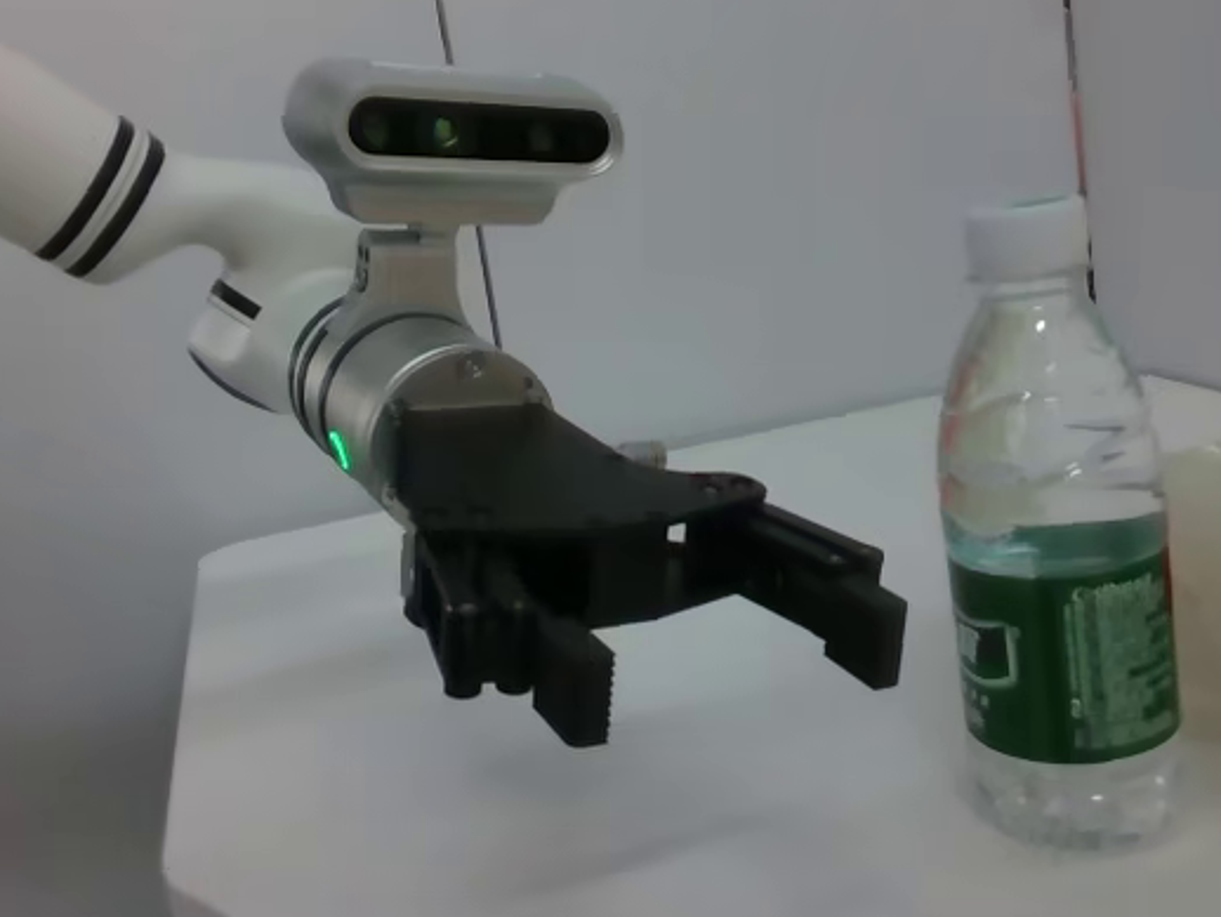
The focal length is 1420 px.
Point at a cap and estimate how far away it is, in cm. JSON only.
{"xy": [1031, 239], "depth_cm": 37.1}
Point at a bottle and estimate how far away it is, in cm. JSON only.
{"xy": [1052, 498], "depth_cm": 37.3}
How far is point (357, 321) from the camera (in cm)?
44.7
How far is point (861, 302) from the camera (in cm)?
93.7
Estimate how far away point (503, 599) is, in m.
0.32
